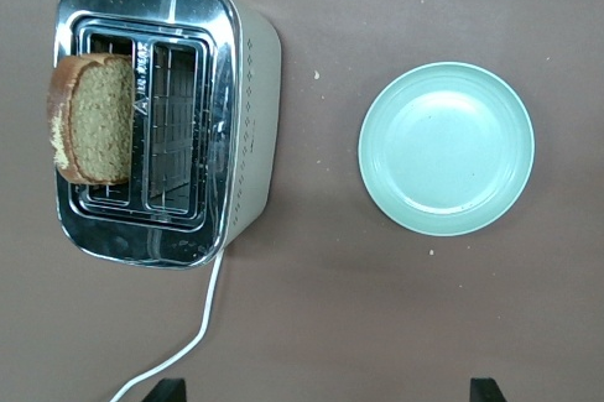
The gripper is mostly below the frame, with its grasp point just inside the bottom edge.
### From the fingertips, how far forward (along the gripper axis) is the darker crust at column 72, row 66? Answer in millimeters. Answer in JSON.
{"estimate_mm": 200}

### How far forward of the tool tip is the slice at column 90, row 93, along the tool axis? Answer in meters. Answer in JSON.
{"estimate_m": 0.213}

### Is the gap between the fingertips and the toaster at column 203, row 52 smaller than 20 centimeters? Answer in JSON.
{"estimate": false}

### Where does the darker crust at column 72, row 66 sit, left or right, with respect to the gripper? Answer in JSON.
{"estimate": "left"}

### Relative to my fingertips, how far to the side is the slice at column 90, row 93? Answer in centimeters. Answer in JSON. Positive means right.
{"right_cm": -19.7}

